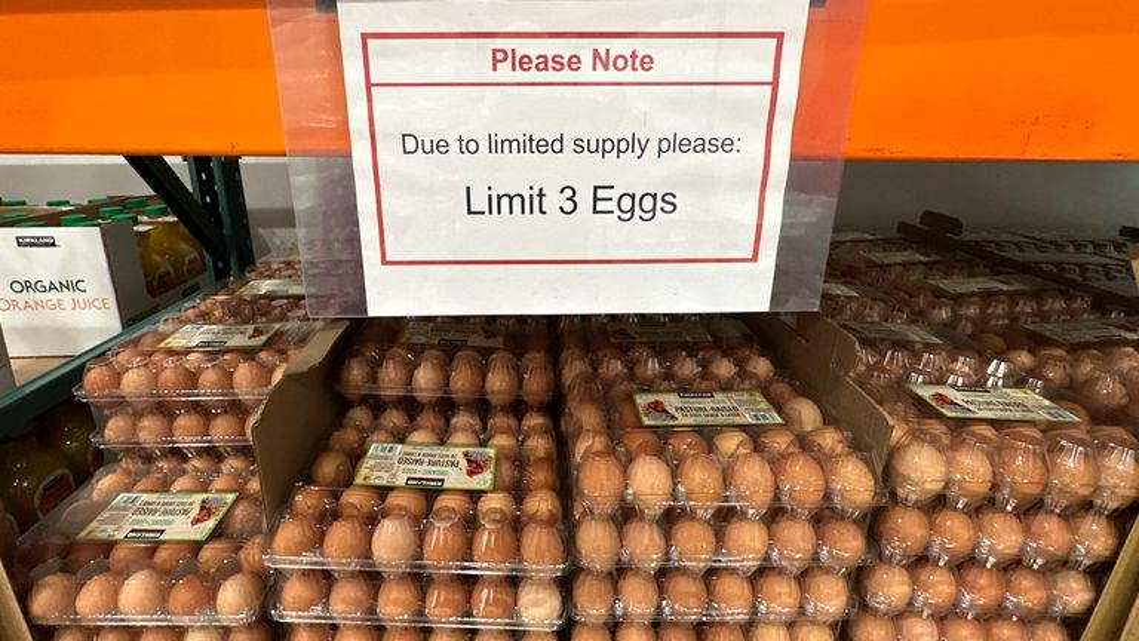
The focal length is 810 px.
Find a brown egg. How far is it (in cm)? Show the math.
Pixel: (1021, 466)
Edge pixels: (1021, 431), (1022, 503)
Apparent span = sqrt((1022 - 1021)^2 + (503 - 431)^2) = 72 px
Actual span ≈ 5.8 cm
Distance = focal length * actual span / apparent span = 810 * 5.8 / 72 = 65.2 cm
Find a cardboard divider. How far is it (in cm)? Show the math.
Pixel: (298, 416)
Edge pixels: (266, 518), (335, 321)
Apparent span = sqrt((335 - 266)^2 + (518 - 321)^2) = 209 px
Actual span ≈ 17.8 cm
Distance = focal length * actual span / apparent span = 810 * 17.8 / 209 = 69.0 cm
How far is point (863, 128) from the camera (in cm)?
46.4
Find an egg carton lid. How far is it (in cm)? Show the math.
Pixel: (95, 505)
Edge pixels: (18, 540), (258, 496)
Apparent span = sqrt((258 - 18)^2 + (540 - 496)^2) = 244 px
Actual span ≈ 20.9 cm
Distance = focal length * actual span / apparent span = 810 * 20.9 / 244 = 69.4 cm
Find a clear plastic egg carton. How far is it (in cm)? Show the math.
Pixel: (722, 478)
Edge pixels: (571, 472), (880, 484)
Apparent span = sqrt((880 - 571)^2 + (484 - 472)^2) = 309 px
Actual span ≈ 24.4 cm
Distance = focal length * actual span / apparent span = 810 * 24.4 / 309 = 64.0 cm
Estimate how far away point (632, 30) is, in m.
0.445
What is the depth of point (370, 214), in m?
0.491
